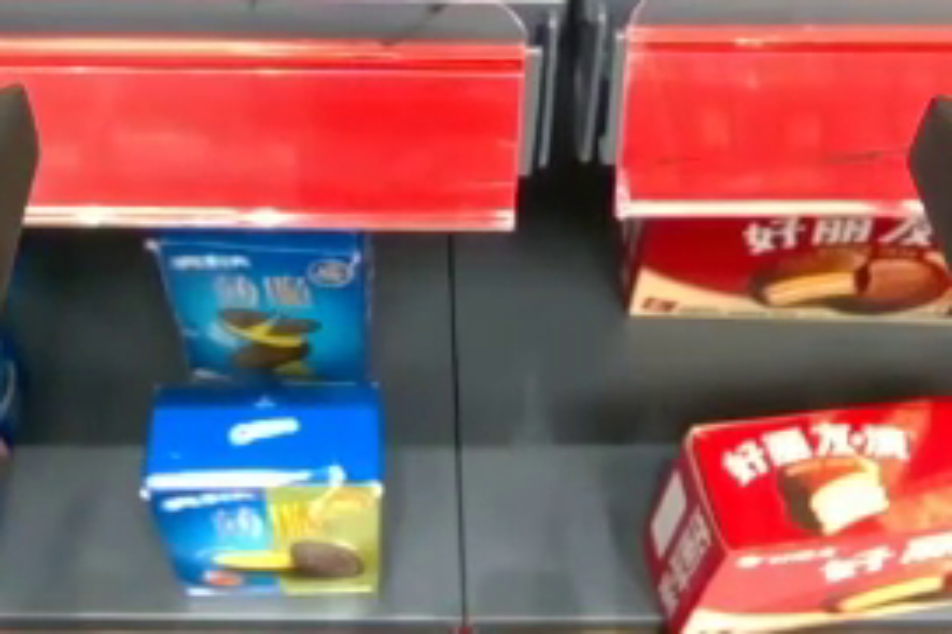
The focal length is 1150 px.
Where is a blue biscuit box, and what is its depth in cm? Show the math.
Position in the image: (260, 467)
Edge pixels: (145, 490), (379, 490)
Apparent span = 379 − 145 = 234 px
Actual span ≈ 9.6 cm
Depth = focal length × actual span ÷ apparent span = 1150 × 9.6 ÷ 234 = 47.2 cm
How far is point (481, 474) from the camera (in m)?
0.59
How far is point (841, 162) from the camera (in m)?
0.24
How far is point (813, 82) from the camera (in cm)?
23.5
